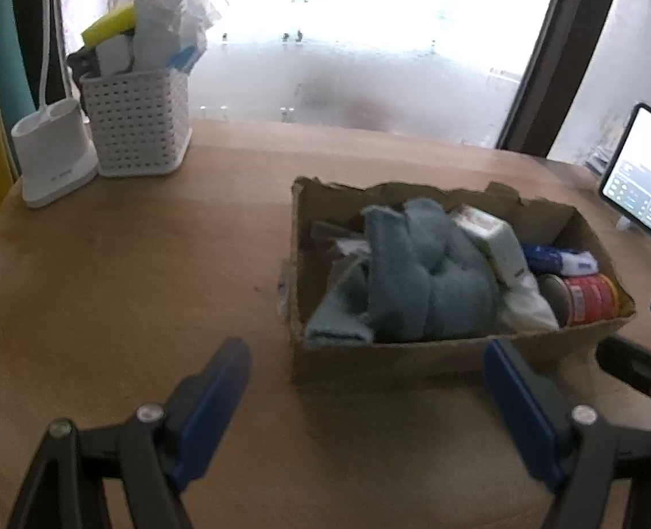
the cardboard box seen at [442, 368] / the white perforated basket seen at [139, 128] distance: 12.6 inches
farther target (the white perforated basket seen at [139, 128], the blue-grey towel seen at [419, 277]): the white perforated basket
the cardboard box seen at [442, 368] depth: 7.8 inches
sensor-to-red can seen at [590, 299] distance: 7.9 inches
the spot at pixel [207, 502] depth value: 6.0 inches
spatial distance the blue-grey towel seen at [419, 277] to the red can seen at [590, 299]: 5.8 inches
